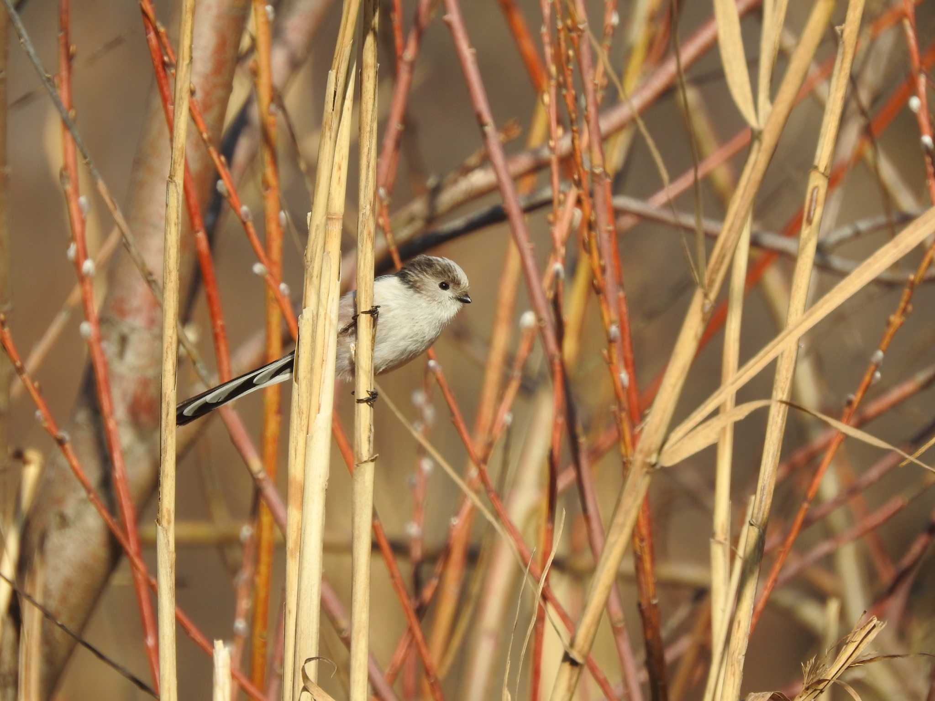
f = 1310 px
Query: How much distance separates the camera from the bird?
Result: 54.0 centimetres.
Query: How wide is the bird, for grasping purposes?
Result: 4.5 centimetres.
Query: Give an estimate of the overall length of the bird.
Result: 13.5 centimetres.
